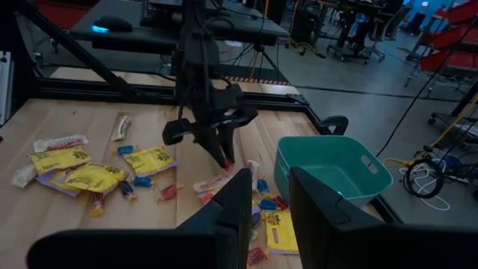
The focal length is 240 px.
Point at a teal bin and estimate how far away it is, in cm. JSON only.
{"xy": [332, 156], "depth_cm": 55.4}
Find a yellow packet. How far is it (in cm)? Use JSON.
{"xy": [60, 159], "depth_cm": 41.3}
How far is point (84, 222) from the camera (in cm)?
35.3
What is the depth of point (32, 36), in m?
2.317
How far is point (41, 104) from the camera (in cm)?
55.1
